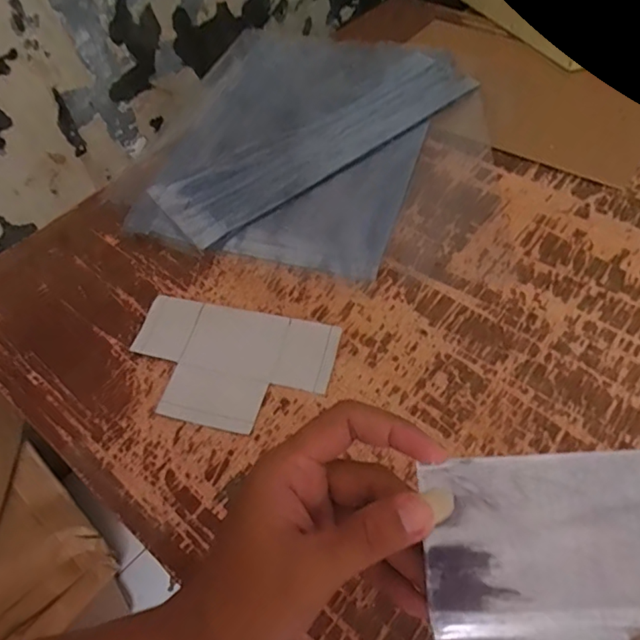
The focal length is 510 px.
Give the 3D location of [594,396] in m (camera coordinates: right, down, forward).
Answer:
(0.204, 0.057, 0.380)

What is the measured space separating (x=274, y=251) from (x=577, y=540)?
1.132 ft

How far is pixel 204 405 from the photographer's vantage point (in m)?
0.40

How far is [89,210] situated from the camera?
542 mm

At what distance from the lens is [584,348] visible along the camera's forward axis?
1.327 feet

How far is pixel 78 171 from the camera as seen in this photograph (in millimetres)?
917

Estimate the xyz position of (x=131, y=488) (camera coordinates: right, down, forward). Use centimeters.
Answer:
(-13.5, 12.1, 36.7)

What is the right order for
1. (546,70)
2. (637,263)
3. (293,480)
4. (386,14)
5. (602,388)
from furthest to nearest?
(386,14)
(546,70)
(637,263)
(602,388)
(293,480)

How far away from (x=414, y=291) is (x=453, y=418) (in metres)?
0.12

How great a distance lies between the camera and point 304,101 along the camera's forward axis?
2.020ft

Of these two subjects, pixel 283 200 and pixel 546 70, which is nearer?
pixel 283 200

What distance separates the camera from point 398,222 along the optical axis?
1.646 feet

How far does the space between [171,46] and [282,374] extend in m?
0.80

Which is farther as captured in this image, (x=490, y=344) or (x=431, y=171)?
(x=431, y=171)

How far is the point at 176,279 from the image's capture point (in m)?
0.48

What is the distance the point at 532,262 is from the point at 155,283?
34.7 cm

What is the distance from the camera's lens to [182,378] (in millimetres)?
413

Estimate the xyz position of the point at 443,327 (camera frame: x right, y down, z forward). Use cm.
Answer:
(10.2, 0.6, 42.5)

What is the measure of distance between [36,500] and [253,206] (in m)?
0.94

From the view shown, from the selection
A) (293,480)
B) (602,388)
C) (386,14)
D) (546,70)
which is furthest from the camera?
(386,14)

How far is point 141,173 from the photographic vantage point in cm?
55.1

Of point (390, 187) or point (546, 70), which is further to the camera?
point (546, 70)

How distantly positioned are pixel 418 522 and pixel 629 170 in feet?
1.55
